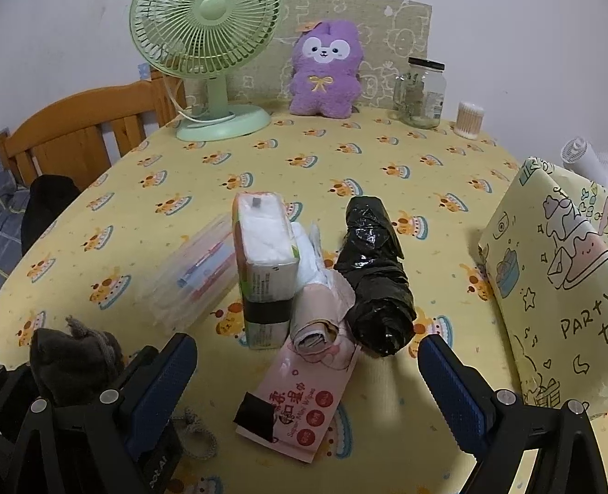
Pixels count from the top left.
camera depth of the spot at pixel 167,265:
17.4 cm
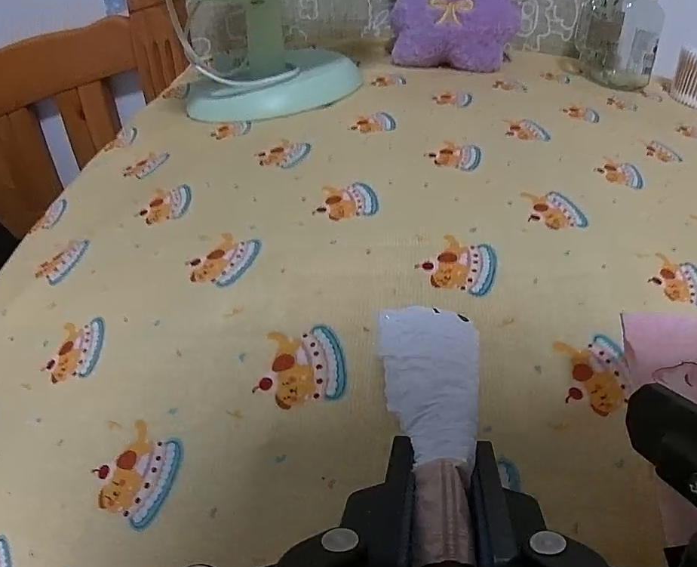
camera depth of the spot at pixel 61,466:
15.0 cm
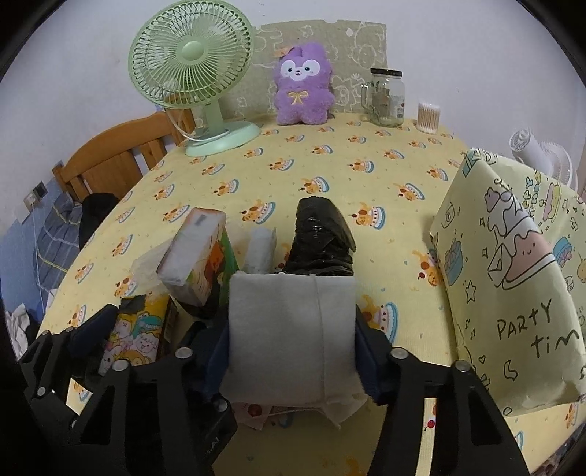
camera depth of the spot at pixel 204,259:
10.7 cm
